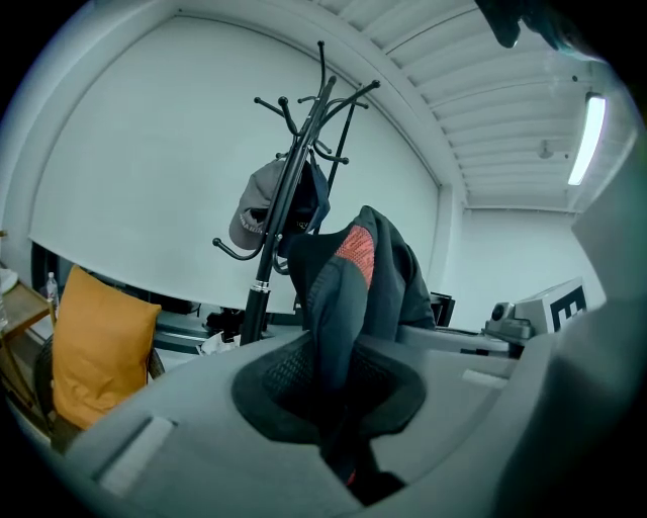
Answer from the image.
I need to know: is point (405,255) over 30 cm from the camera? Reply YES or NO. NO
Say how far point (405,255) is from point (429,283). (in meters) Roughly 2.085 m in a straight line.
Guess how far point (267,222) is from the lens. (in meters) 0.334 m.
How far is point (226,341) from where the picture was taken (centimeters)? Maybe 59.7 cm.
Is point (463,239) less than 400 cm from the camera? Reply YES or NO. YES
